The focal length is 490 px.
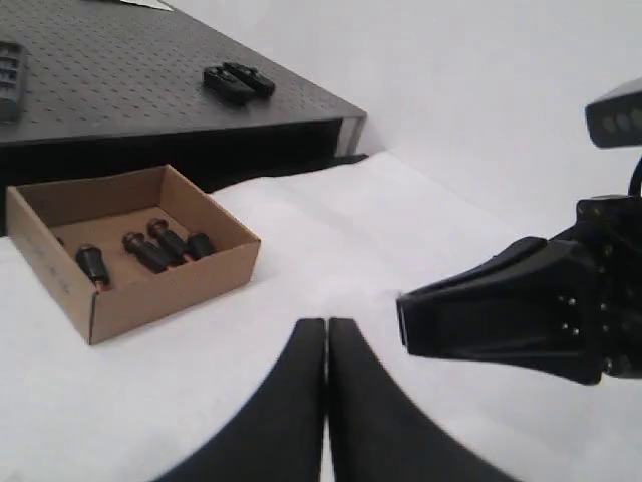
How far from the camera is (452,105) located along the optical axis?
755 millimetres

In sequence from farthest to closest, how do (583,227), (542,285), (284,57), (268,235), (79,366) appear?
(284,57), (268,235), (79,366), (583,227), (542,285)

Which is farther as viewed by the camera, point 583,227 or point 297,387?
point 583,227

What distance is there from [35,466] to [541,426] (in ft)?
1.20

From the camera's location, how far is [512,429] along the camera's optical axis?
0.40 meters

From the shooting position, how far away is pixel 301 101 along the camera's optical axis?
811 mm

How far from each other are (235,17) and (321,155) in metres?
0.42

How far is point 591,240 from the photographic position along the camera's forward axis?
0.21 meters

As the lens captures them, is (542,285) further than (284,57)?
No

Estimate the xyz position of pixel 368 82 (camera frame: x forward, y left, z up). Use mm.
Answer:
(849, -80, 234)

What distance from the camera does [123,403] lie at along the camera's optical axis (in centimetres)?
32.4

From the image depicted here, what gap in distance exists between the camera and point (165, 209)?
0.52 meters

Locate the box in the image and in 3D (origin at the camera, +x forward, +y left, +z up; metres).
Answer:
(171, 286), at (0.383, 0.116, -0.052)

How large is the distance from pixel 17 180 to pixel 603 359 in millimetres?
494

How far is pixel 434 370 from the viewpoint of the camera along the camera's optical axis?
1.421 feet

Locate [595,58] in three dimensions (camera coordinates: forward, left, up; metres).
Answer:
(0.615, -0.336, 0.198)

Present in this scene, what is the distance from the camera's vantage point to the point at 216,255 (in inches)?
15.95

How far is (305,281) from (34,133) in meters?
0.30
